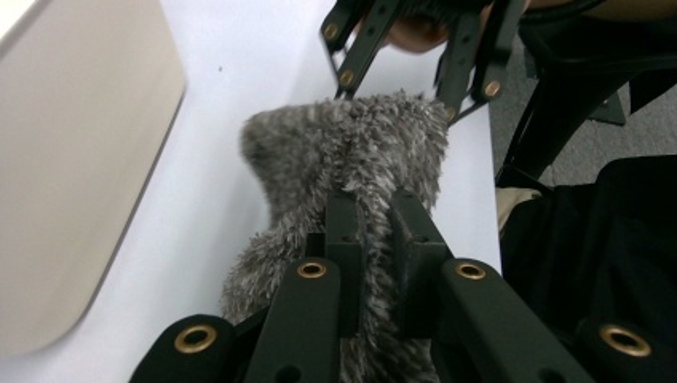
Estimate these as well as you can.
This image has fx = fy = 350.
Q1. If I drew a straight line from pixel (463,166) to the sock at (352,160), how long would it be? Use mm. No need to be exact. Reply in plain English.
A1. I'd say 227 mm.

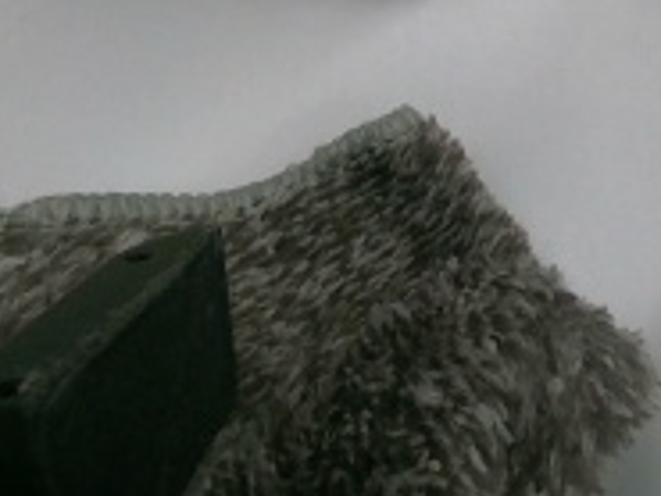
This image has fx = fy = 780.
Q2. If I drew a straight line from the grey shaggy cloth at (334,372) to pixel (41,272), how long would it be? Use mm. No need to be exact. Reply in plain English.
A2. I'd say 45 mm.

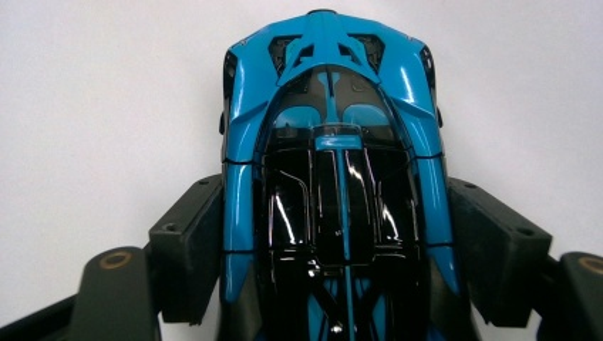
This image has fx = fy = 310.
Q3. If I drew a straight line from pixel (411,179) to the car at (327,107), how long would it be? Use mm. No need to be exact. Reply in plain English.
A3. I'd say 28 mm.

